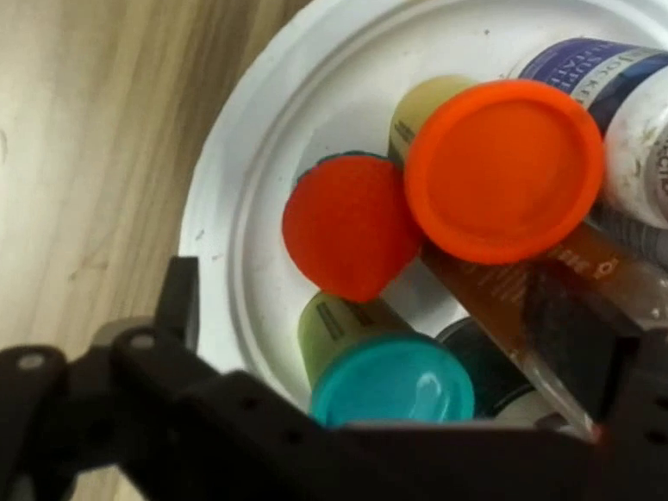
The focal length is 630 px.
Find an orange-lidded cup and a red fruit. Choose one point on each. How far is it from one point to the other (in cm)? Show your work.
Orange-lidded cup: pixel (505, 172), depth ≈ 16.9 cm
Red fruit: pixel (352, 225), depth ≈ 19.3 cm
Offset in the image plane ≈ 4.0 cm
Depth offset = 19.3 − 16.9 = 2.4 cm
Distance = √(offset in the image plane² + depth offset²) = √(4.0² + 2.4²) = 4.7 cm
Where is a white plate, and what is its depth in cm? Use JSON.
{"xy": [449, 35], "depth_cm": 20.9}
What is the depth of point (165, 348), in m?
0.114
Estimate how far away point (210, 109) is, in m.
0.210
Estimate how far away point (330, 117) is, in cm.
21.3
